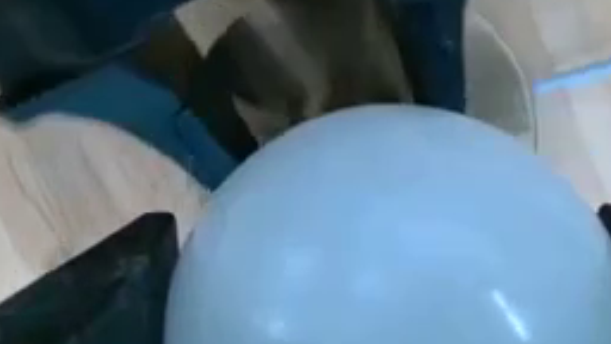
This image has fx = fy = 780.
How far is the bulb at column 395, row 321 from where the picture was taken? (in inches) about 3.3 inches
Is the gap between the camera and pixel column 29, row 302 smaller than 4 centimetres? no
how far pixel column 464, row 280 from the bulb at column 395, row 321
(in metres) about 0.009 metres
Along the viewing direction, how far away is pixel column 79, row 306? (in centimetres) about 7.8 centimetres
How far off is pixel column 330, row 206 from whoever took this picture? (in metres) about 0.088 metres
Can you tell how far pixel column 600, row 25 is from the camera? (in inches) about 8.5 inches
